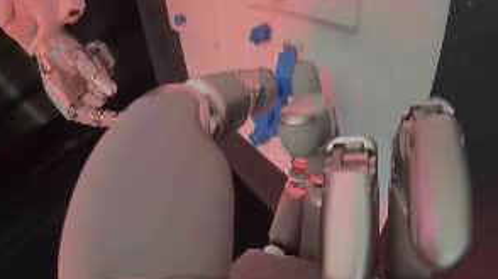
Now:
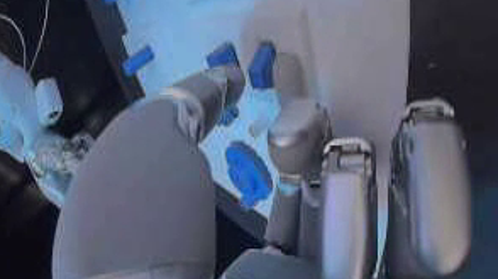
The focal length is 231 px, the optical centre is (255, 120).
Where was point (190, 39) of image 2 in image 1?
out of view
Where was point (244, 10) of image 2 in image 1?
out of view
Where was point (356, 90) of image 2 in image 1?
[400, 17]
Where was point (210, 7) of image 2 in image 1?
out of view
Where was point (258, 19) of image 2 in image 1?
out of view
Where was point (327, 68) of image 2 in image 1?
out of view
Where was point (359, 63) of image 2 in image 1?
out of view
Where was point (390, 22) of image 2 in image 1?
out of view
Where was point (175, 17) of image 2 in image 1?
out of view
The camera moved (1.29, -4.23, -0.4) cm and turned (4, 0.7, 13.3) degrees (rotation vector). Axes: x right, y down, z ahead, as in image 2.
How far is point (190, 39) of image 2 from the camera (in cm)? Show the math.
In image 1: out of view, so can't triangulate
Estimated depth ≈ 19.6 cm
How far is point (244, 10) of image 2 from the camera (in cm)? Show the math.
In image 1: out of view, so can't triangulate
Estimated depth ≈ 13.8 cm
